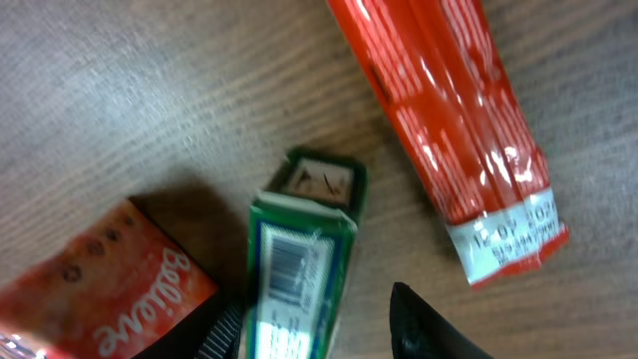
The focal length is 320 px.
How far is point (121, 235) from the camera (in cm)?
10.9
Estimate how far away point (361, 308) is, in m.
0.13
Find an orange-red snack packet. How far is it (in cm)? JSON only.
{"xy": [422, 44], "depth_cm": 7.2}
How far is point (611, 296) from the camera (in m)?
0.11
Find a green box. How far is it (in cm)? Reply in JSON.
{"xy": [306, 208], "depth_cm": 7.9}
